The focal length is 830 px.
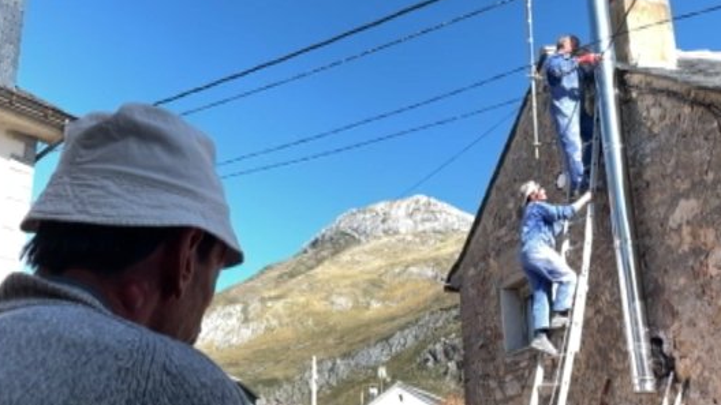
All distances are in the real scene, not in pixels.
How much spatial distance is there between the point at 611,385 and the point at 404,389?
46.1m

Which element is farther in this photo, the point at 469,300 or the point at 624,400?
the point at 469,300

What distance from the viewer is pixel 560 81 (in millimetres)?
8526

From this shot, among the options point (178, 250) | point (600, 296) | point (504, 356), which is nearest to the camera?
point (178, 250)

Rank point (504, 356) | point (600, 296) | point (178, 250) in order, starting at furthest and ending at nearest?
1. point (504, 356)
2. point (600, 296)
3. point (178, 250)

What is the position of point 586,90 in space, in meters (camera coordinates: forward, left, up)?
(8.62, -2.25, 1.12)

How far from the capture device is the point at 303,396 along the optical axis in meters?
78.0

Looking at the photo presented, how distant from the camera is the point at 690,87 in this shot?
7.22 meters

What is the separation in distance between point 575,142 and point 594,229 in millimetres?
870

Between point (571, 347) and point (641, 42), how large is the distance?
3.19m

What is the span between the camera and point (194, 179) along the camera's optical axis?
123 cm

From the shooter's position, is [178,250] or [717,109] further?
[717,109]

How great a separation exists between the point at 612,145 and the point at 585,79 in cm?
100

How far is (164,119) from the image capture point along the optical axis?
1254 millimetres

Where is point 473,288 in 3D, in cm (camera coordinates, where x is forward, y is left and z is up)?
(1070, -140, -108)

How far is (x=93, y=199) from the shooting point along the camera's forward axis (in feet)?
3.87

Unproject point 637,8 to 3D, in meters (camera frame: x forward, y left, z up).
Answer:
(8.72, -2.77, 1.96)

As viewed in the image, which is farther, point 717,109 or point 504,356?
point 504,356

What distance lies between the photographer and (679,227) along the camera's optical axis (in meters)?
7.36

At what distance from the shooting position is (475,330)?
1046cm

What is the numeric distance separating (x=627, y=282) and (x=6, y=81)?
8510mm

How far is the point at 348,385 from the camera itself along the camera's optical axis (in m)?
79.3

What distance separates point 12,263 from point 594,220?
6807mm
